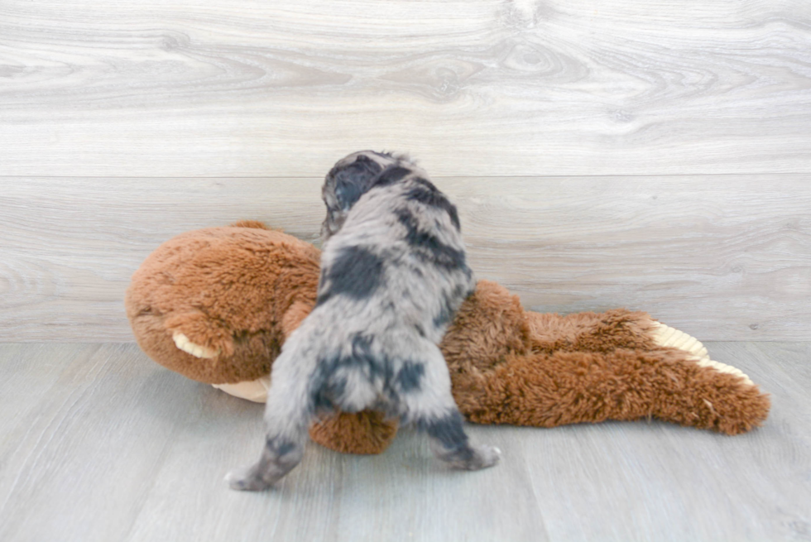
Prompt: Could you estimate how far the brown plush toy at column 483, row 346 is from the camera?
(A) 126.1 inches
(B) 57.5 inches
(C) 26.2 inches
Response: C

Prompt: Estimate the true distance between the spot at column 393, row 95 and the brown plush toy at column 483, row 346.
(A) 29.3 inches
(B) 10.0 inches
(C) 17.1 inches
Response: B

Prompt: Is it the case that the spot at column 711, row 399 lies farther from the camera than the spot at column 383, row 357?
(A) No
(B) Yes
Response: B

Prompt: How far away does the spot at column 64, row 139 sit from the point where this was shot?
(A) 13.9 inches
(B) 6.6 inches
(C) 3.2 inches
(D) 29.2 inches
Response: D

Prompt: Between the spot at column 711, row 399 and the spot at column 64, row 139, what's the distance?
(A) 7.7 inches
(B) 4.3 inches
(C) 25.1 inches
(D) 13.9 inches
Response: C

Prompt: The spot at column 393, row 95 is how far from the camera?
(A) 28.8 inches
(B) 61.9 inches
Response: A

